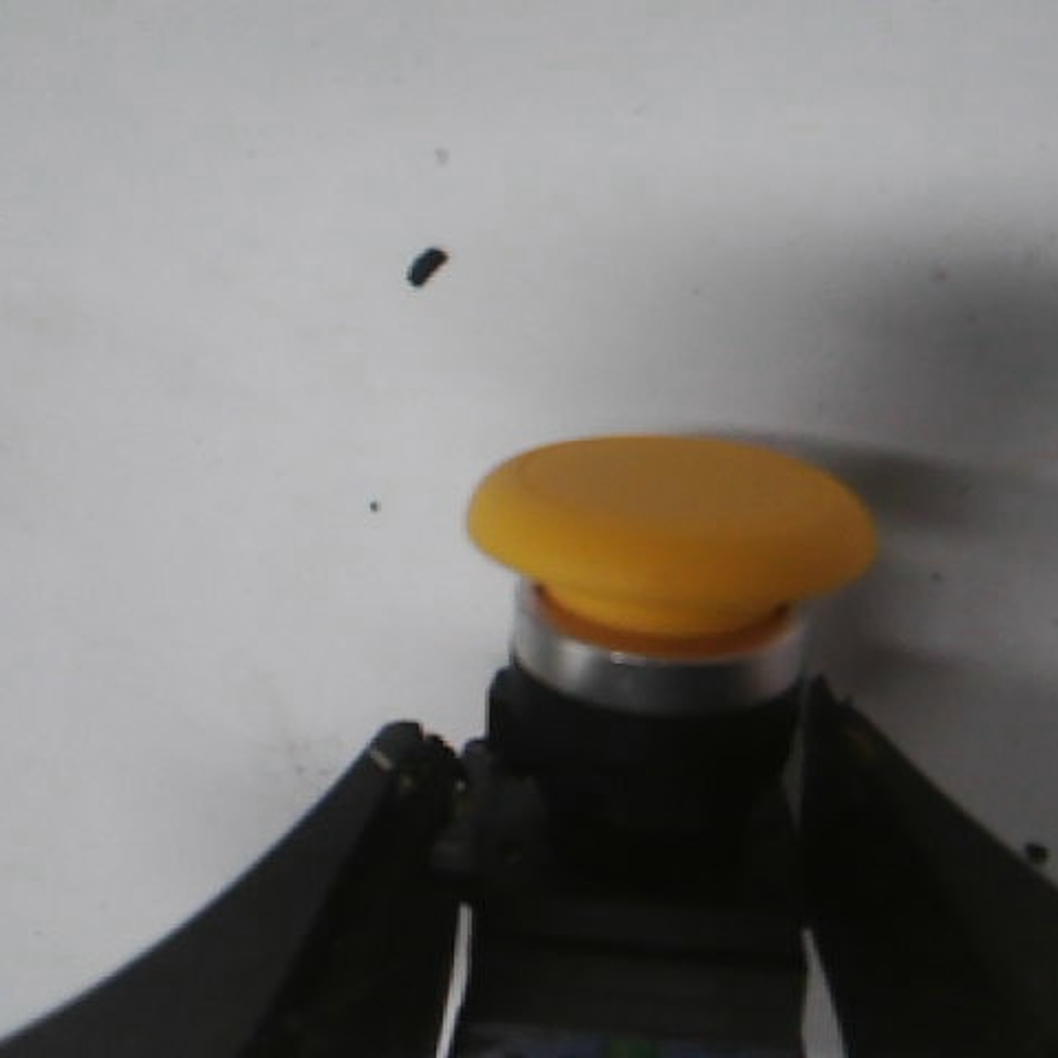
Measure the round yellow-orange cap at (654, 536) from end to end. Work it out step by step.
Actual size: about 3.8 cm
Edge pixels: (472, 536), (873, 536)
Size in the image = 873 - 472 = 401 px
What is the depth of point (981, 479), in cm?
13.2
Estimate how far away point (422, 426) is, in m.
0.147
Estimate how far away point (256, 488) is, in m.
0.154
